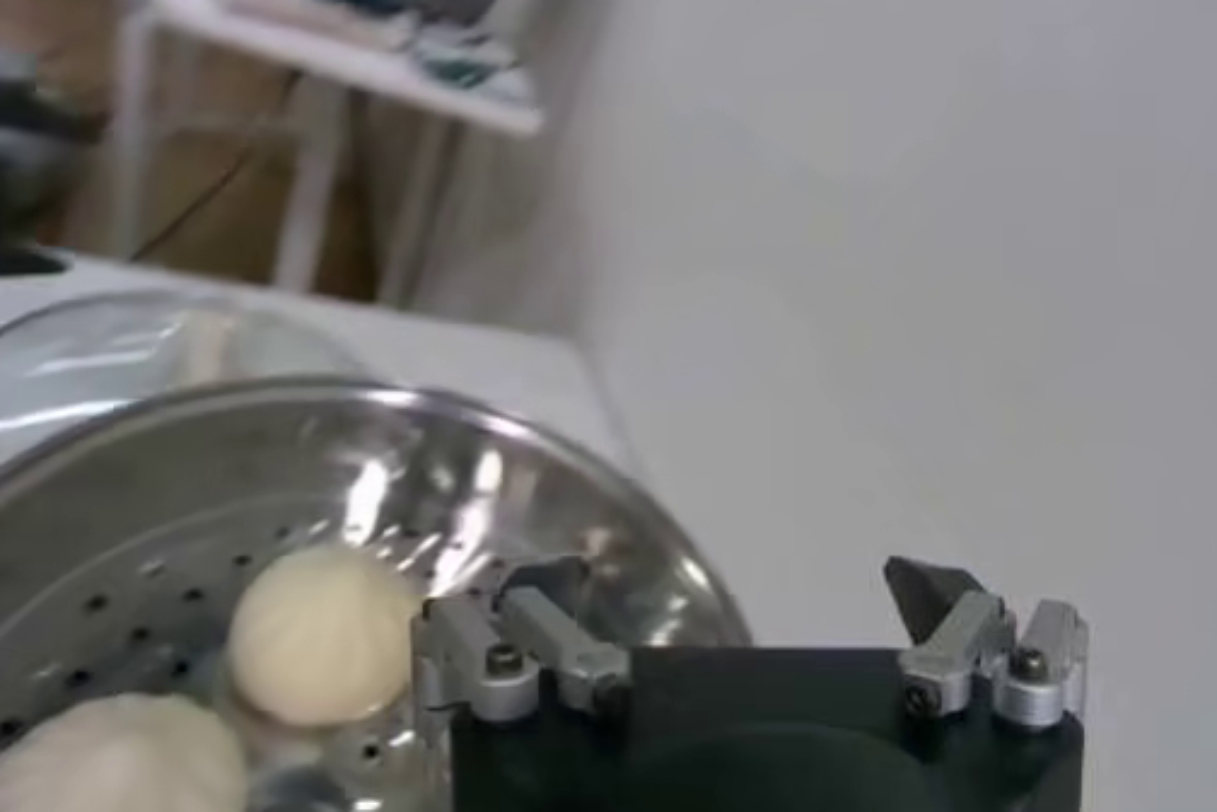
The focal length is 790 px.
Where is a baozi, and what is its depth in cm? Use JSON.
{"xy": [324, 612], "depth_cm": 30.7}
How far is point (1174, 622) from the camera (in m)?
0.355
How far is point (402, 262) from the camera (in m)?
1.726
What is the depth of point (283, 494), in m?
0.391
